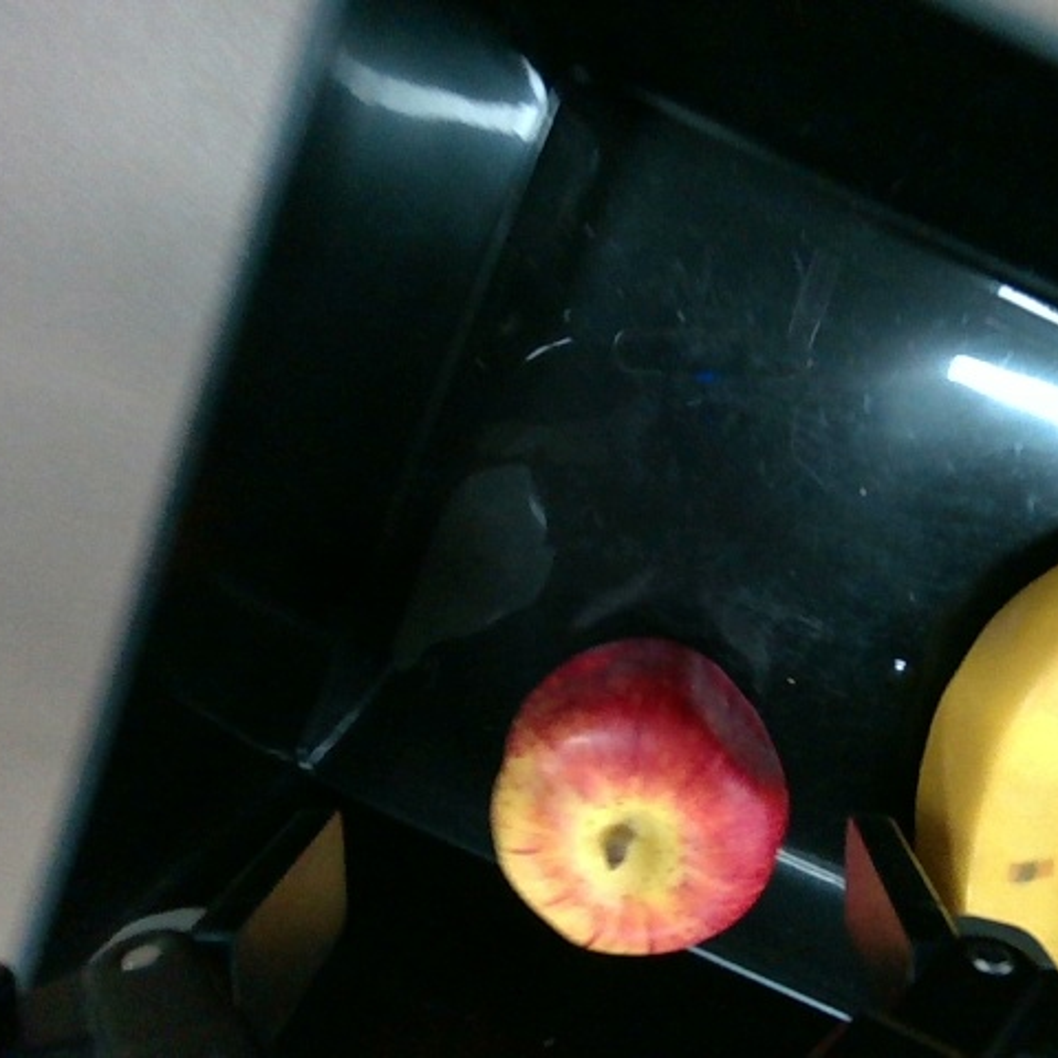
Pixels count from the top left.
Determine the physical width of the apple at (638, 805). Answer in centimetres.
About 6.9 centimetres.
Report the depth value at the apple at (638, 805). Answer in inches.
About 7.2 inches.
